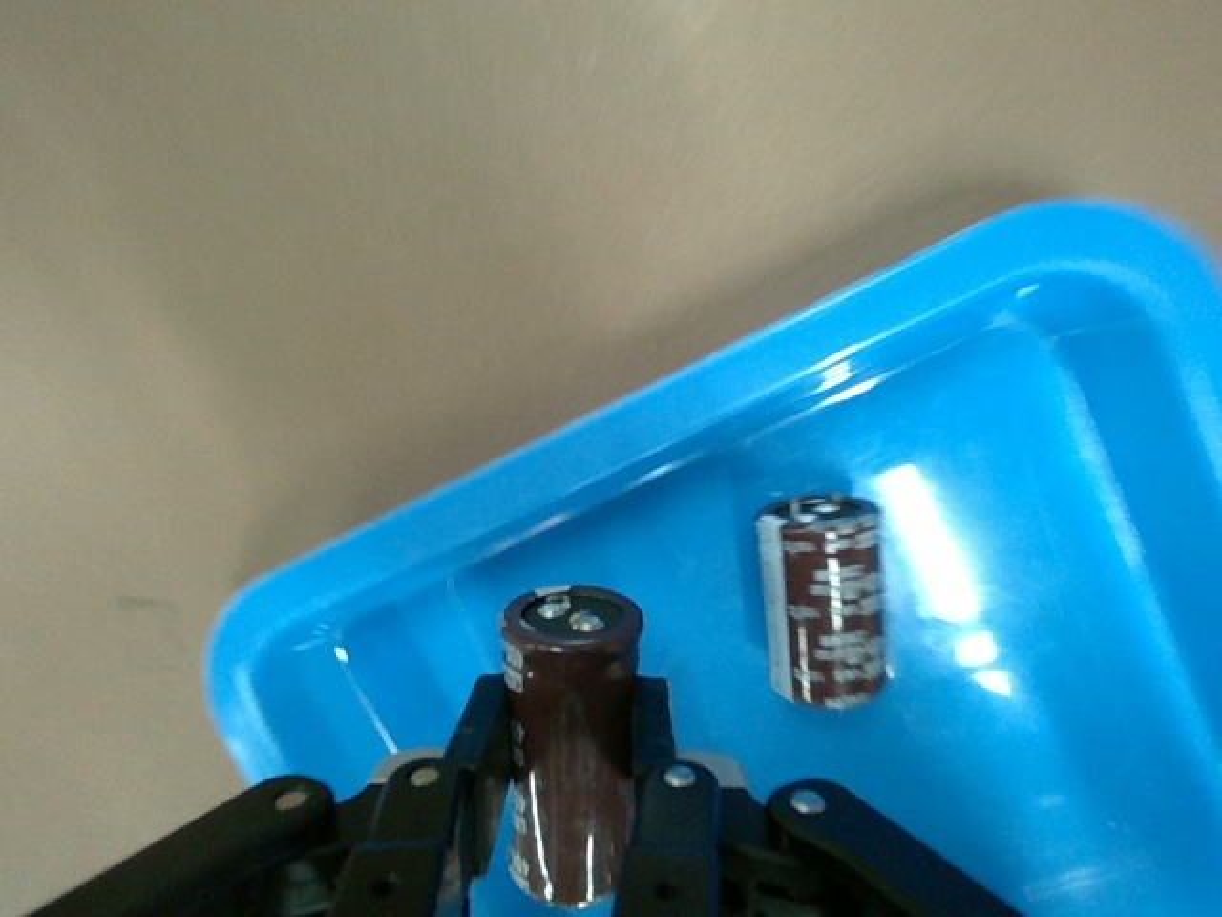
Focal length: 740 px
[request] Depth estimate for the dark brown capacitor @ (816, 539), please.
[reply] 6.7 in
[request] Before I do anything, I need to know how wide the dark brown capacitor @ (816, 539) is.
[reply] 1.1 in
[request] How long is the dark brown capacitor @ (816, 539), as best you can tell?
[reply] 2.0 in
